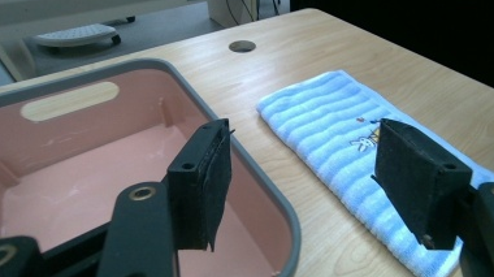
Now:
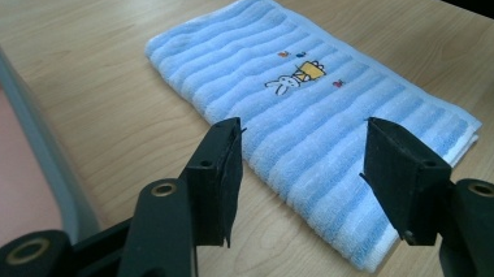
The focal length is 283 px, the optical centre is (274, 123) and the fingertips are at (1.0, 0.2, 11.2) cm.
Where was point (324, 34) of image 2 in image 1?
[390, 106]
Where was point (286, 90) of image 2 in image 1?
[366, 148]
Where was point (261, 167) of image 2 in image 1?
[352, 203]
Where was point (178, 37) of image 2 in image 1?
[283, 98]
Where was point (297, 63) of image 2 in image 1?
[371, 127]
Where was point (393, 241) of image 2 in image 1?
[453, 266]
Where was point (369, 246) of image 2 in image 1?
[436, 267]
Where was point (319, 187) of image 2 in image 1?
[397, 221]
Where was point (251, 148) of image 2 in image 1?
[344, 188]
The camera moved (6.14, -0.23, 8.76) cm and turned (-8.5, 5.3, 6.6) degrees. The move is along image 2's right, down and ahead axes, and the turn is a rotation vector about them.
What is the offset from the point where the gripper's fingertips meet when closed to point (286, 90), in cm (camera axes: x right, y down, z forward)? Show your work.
Same point in image 1: (366, 148)
Lens distortion: small
With the camera's turn undone = (366, 148) rotated by (8.5, -5.3, -6.6) degrees = (338, 97)
Disparity in x = 338 - 286 = 52 px
Pixels from centre = 338 - 274 = 64 px
Depth = (focal length * move right - pixels from centre * move ahead) / disparity = (283 * 6.14 - 64 * 8.76) / 52 = (1737.62 - 560.64) / 52 = 1176.98 / 52 = 22.6 cm
Right of the camera = (x - centre x) * depth / focal length = (286 - 274) * 22.6 / 283 = 1.0 cm
Down from the camera = (y - centre y) * depth / focal length = (90 - 123) * 22.6 / 283 = -2.6 cm
Offset = (right, down, depth) - fingertips = (1.0, -2.6, 22.6) - (1.0, 0.2, 11.2) = (0.0, -2.8, 11.4) cm
Between the fingers? no
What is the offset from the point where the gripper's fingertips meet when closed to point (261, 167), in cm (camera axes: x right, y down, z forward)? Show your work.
Same point in image 1: (352, 203)
Lens distortion: small
With the camera's turn undone = (352, 203) rotated by (8.5, -5.3, -6.6) degrees = (329, 151)
Disparity in x = 329 - 261 = 68 px
Pixels from centre = 329 - 274 = 55 px
Depth = (focal length * move right - pixels from centre * move ahead) / disparity = (283 * 6.14 - 55 * 8.76) / 68 = (1737.62 - 481.8) / 68 = 1255.82 / 68 = 18.5 cm
Right of the camera = (x - centre x) * depth / focal length = (261 - 274) * 18.5 / 283 = -0.8 cm
Down from the camera = (y - centre y) * depth / focal length = (167 - 123) * 18.5 / 283 = 2.9 cm
Offset = (right, down, depth) - fingertips = (-0.8, 2.9, 18.5) - (1.0, 0.2, 11.2) = (-1.8, 2.7, 7.3) cm
Between the fingers? no
